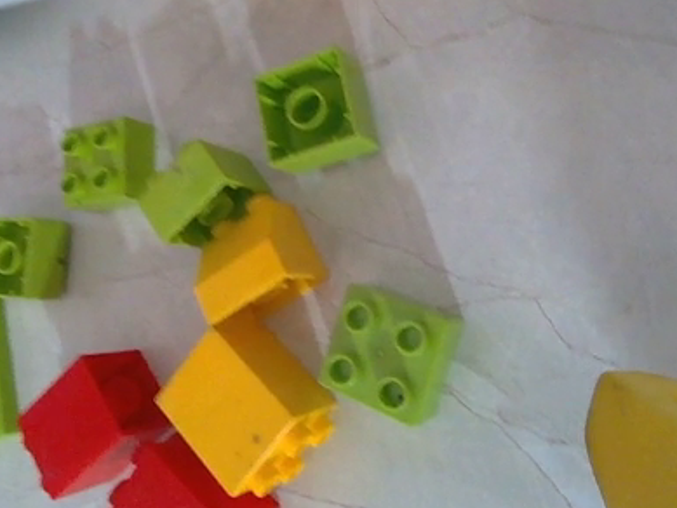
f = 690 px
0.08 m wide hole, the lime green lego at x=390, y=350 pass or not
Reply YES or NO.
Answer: YES
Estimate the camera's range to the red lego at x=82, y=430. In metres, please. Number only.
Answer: 0.226
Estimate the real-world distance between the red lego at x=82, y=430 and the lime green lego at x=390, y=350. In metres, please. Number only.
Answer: 0.108
